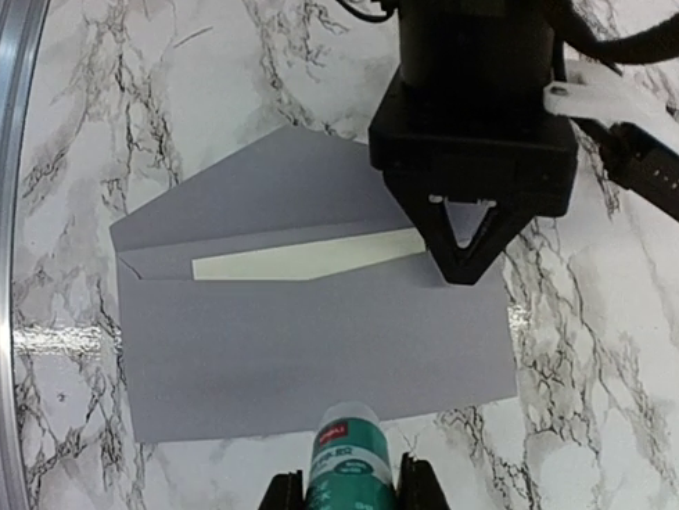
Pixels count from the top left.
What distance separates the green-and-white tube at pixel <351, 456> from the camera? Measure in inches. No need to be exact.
That's 4 in.
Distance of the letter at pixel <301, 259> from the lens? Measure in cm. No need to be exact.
I'd say 26 cm.
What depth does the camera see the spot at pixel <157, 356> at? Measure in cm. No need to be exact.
About 25 cm from the camera.
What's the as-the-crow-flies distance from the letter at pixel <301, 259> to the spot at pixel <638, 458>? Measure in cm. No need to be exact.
Estimated: 25 cm.
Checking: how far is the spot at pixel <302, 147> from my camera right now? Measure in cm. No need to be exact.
Its depth is about 27 cm.
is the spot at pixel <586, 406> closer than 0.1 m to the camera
no
